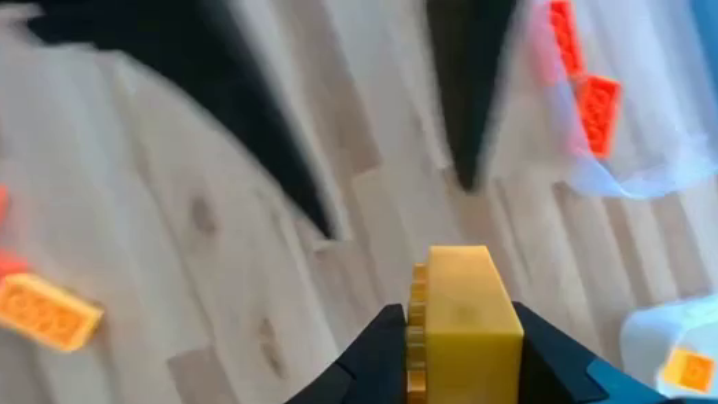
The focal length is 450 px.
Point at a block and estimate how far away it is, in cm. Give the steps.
Location: (30, 307)
Edge pixels: (30, 336), (55, 287)
Apparent span = sqrt((55 - 30)**2 + (336 - 287)**2) = 55 px
Actual span ~ 4.0 cm
Distance from the camera = focal length * actual span / apparent span = 450 * 4.0 / 55 = 32.7 cm
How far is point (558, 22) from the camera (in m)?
0.393
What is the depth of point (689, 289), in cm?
41.6
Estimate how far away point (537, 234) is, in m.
0.399
